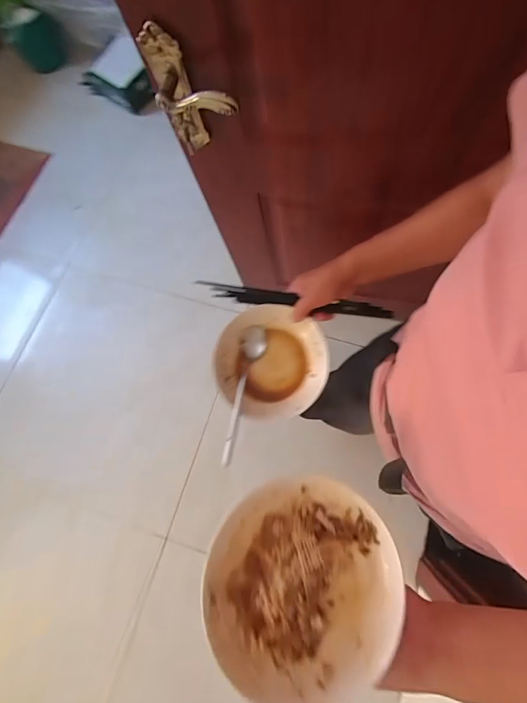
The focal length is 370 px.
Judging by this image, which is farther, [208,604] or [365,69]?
[365,69]

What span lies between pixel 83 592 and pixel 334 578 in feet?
5.03

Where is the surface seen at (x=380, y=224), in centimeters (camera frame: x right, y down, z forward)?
(27.0, -29.6, 79.7)

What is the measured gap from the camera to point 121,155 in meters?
1.74

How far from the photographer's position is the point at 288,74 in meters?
0.43

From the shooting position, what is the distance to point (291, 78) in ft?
1.44

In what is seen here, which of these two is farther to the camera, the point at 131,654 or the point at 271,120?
the point at 131,654

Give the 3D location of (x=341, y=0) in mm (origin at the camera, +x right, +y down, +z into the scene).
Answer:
(73, -328, 298)

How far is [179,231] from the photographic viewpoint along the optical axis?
1.70 meters

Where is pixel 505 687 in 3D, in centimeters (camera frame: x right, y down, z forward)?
(19.9, 26.7, 33.1)

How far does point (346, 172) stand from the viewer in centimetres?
65.2

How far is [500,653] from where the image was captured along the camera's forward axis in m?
0.34

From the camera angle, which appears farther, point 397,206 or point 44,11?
point 44,11

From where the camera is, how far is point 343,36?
35.6 cm

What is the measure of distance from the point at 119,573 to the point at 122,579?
29 millimetres

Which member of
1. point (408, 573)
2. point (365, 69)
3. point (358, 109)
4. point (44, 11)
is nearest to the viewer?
point (365, 69)

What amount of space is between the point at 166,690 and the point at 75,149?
2.18 metres

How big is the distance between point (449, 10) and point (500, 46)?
0.13 metres

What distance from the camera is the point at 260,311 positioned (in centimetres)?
58.4

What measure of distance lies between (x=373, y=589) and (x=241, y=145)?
63.8cm

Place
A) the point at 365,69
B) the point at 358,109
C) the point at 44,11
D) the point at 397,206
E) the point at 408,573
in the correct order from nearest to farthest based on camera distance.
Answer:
the point at 365,69, the point at 358,109, the point at 397,206, the point at 408,573, the point at 44,11

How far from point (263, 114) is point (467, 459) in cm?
52.8

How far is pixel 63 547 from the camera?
5.345 feet
